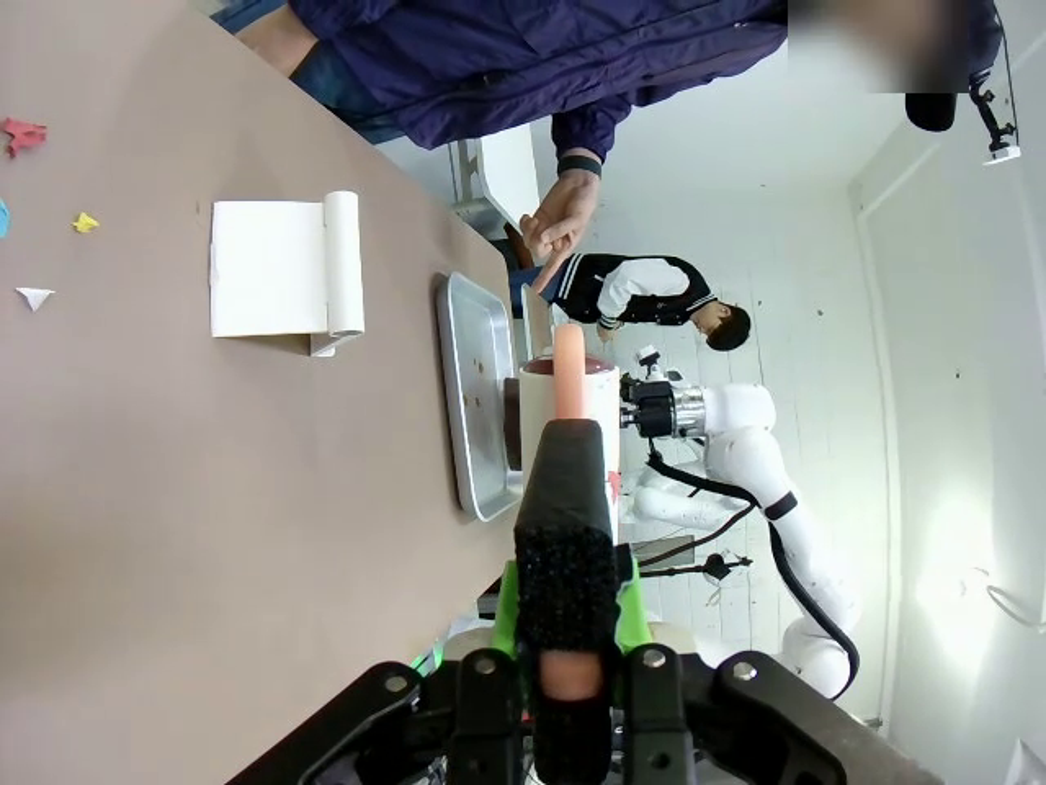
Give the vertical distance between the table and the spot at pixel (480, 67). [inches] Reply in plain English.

Measured up from the table, the spot at pixel (480, 67) is at 6.1 inches.

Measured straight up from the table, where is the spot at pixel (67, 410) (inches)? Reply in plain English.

Relative to the table, the height of the spot at pixel (67, 410) is 0.0 inches.

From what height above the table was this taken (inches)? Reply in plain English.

The camera is 11.7 inches above the table.

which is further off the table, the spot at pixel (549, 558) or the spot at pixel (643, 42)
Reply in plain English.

The one that's higher is the spot at pixel (643, 42).

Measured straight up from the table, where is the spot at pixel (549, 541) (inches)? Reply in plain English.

The spot at pixel (549, 541) is 10.7 inches above the table.

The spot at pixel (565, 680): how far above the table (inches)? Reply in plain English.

The spot at pixel (565, 680) is 10.8 inches above the table.

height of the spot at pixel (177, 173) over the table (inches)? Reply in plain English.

Relative to the table, the height of the spot at pixel (177, 173) is 0.0 inches.

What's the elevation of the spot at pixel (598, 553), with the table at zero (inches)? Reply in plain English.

The spot at pixel (598, 553) is 11.1 inches above the table.

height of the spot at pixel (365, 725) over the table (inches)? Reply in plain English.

Relative to the table, the height of the spot at pixel (365, 725) is 9.7 inches.

